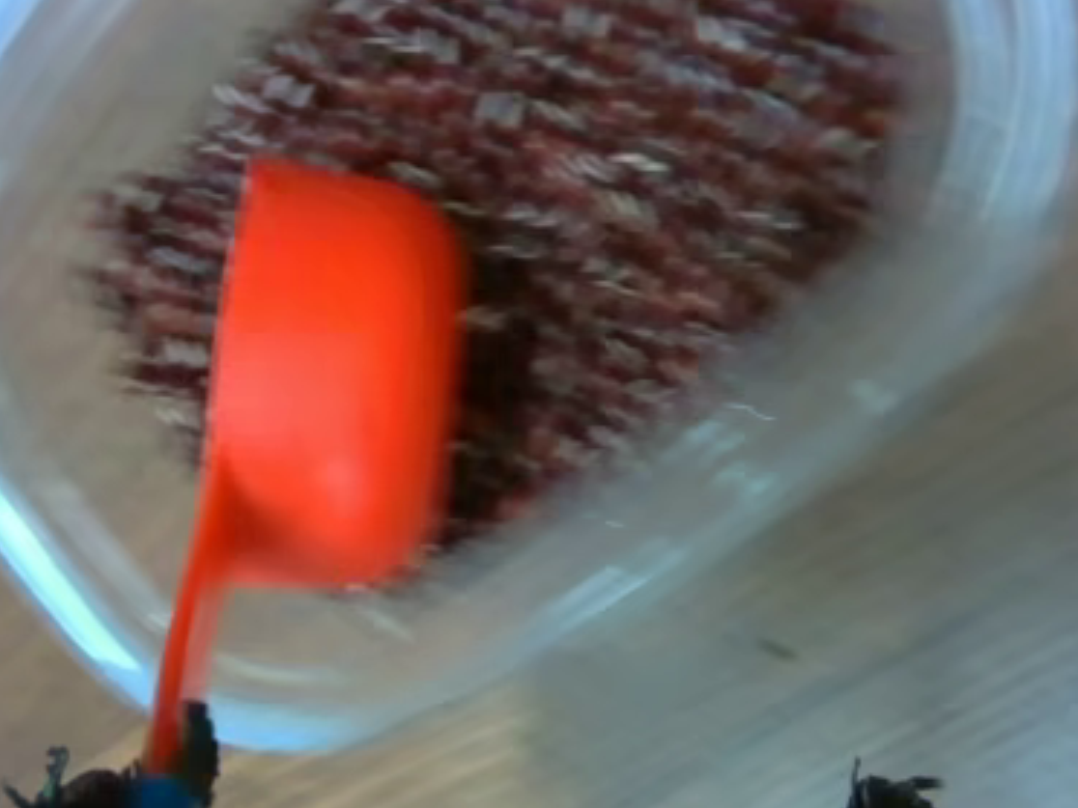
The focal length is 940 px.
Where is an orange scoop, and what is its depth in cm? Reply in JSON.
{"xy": [334, 363], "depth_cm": 13.4}
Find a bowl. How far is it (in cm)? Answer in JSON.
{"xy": [79, 50], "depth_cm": 13.5}
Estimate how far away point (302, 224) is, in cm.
13.8
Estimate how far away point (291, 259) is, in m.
0.136
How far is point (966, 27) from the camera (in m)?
0.162
